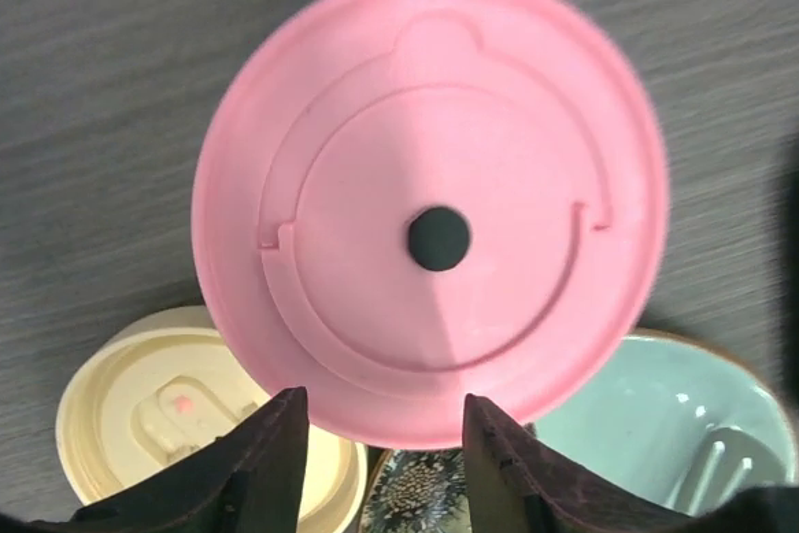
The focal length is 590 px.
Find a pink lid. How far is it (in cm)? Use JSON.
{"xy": [455, 108], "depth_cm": 14.0}
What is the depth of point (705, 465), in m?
0.260
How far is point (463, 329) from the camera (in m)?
0.161
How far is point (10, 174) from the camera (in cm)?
20.6
